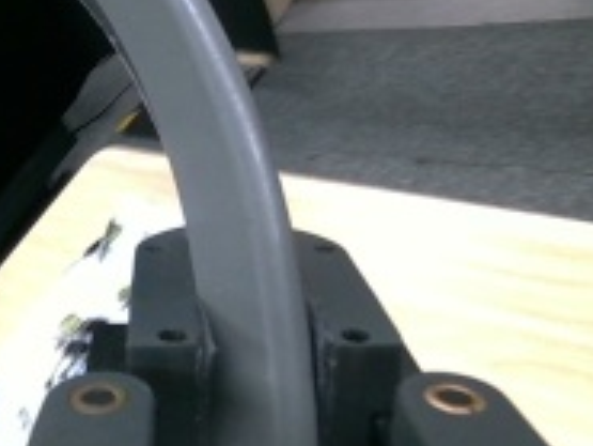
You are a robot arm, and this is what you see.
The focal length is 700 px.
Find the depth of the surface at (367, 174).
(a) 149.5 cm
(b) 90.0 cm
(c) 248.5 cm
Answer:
(a) 149.5 cm
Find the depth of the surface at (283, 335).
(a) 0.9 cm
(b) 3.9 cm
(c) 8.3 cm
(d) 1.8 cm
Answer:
(c) 8.3 cm
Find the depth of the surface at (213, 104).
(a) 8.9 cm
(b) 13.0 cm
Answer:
(a) 8.9 cm
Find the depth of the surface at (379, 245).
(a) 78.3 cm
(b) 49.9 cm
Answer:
(b) 49.9 cm
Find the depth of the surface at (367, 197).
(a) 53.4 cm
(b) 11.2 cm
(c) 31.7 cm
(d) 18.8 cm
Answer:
(a) 53.4 cm
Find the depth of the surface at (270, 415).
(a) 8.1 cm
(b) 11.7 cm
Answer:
(a) 8.1 cm
